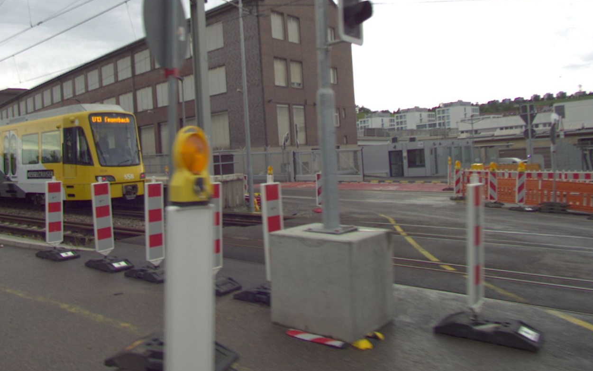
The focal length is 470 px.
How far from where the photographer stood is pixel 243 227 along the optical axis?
11953 mm

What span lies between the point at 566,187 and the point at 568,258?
10.8 metres

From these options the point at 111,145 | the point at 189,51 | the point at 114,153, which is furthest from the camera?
the point at 111,145

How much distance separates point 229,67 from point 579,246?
131ft

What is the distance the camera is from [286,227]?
36.2ft

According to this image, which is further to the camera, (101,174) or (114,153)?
(114,153)

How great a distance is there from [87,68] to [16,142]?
49.0m

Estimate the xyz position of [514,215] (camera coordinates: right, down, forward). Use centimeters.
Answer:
(781, 102, 1865)

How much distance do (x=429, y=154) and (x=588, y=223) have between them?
27.3m

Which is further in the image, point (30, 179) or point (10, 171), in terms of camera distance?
point (10, 171)

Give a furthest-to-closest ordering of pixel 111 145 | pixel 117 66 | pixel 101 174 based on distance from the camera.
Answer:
1. pixel 117 66
2. pixel 111 145
3. pixel 101 174

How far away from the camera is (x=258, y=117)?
4343cm

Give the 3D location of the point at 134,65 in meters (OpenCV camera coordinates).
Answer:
(-19.60, -14.13, 54.65)

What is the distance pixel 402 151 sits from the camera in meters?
39.9

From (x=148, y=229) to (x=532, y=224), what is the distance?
29.1ft

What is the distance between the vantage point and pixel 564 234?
971cm

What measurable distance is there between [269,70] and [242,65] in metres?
26.2

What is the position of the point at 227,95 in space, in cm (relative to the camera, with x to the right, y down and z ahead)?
(-678, -858, 4540)

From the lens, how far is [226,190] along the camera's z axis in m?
5.61

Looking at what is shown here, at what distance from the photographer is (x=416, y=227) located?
11021 millimetres

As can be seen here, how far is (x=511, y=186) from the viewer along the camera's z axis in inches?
745

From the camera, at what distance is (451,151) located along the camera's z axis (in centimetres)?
4250

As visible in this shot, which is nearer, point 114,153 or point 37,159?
point 114,153
